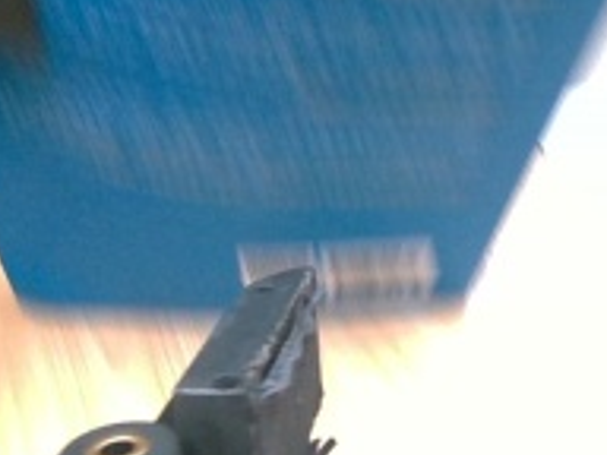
<question>Depth of pixel (551, 431) from the viewer in mm? Roughly is fine. Tell me briefly.</question>
<answer>From where the picture was taken, pixel (551, 431) is about 227 millimeters away.</answer>
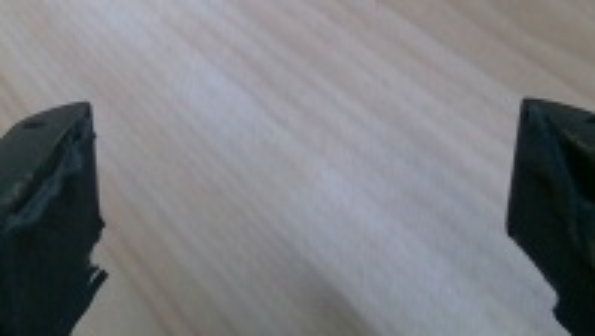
<question>Depth of pixel (220, 121) from the viewer in mm? Roughly is fine. Tell me briefly.</question>
<answer>From where the picture was taken, pixel (220, 121) is about 143 millimeters away.</answer>
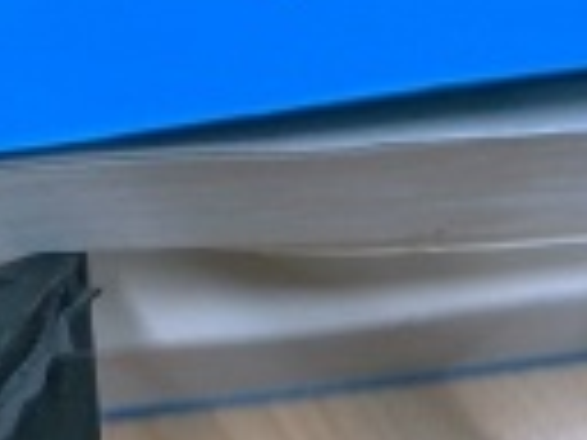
<question>Depth of pixel (561, 341) from the viewer in mm? Roughly is fine. Tell me briefly.</question>
<answer>From where the picture was taken, pixel (561, 341) is about 128 millimeters away.</answer>
